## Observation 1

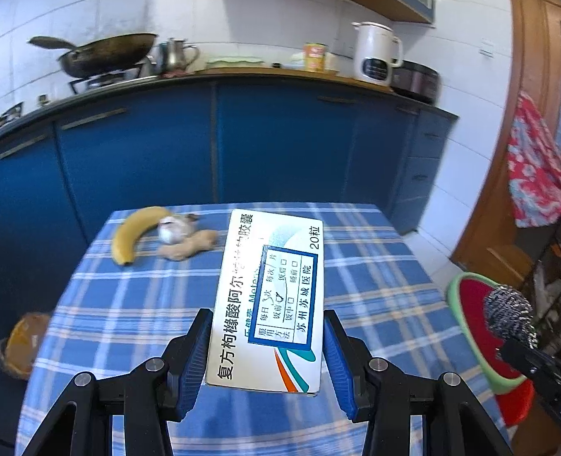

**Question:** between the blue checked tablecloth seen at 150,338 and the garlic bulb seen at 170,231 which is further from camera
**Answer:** garlic bulb

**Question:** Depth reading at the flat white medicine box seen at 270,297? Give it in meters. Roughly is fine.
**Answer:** 0.11

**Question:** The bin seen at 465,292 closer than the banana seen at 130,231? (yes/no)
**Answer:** No.

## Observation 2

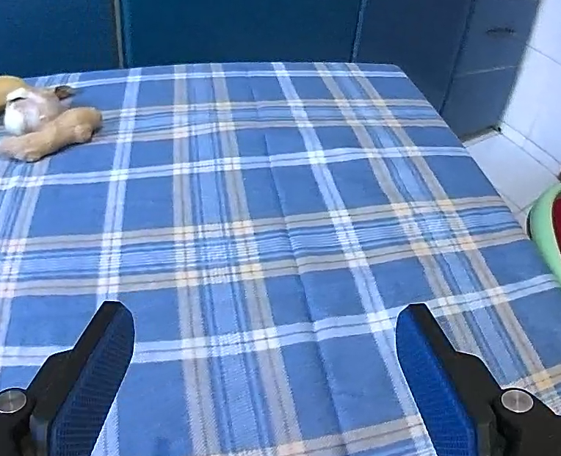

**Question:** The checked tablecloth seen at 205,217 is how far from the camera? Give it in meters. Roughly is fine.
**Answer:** 0.30

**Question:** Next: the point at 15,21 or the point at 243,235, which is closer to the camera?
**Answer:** point at 243,235

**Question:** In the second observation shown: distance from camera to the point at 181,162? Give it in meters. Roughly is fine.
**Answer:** 0.34

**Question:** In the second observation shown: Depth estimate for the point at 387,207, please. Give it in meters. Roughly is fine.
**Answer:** 0.32

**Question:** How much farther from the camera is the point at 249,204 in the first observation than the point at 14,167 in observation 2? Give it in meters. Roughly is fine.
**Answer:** 0.17

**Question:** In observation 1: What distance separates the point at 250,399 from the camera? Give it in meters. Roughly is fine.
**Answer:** 0.19

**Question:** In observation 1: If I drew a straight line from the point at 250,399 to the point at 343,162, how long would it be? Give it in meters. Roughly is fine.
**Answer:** 0.80

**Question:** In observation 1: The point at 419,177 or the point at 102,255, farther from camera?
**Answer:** point at 419,177

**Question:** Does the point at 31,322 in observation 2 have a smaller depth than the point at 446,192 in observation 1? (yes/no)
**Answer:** Yes.

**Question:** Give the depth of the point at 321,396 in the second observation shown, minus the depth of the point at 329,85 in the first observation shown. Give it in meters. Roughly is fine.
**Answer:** -0.44

